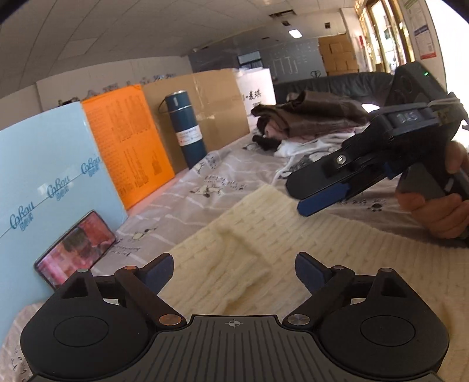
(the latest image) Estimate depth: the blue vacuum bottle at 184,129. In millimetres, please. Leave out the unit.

540

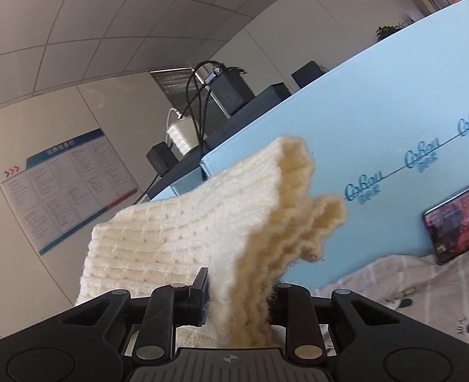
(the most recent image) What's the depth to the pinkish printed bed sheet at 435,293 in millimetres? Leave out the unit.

212

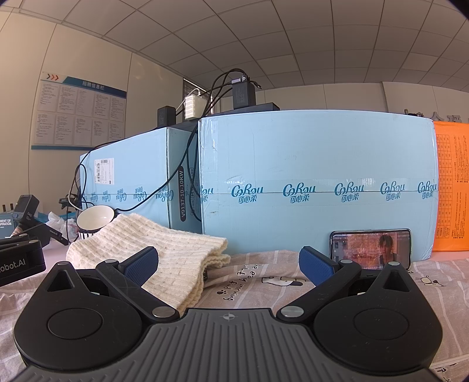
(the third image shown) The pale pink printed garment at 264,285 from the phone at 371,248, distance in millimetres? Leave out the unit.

190

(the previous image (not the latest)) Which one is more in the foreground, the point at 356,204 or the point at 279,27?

point at 356,204

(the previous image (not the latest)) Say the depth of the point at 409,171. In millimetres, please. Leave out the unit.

270

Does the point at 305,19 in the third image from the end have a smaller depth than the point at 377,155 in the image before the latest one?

No.

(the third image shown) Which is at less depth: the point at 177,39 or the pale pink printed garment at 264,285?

pale pink printed garment at 264,285

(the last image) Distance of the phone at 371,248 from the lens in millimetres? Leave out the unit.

297

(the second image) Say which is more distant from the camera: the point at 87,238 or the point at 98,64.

point at 98,64

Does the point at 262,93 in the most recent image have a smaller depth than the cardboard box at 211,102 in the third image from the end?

No.

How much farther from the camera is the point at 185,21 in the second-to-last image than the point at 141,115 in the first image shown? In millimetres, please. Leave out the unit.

2186

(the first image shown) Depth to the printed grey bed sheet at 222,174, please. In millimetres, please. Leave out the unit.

433

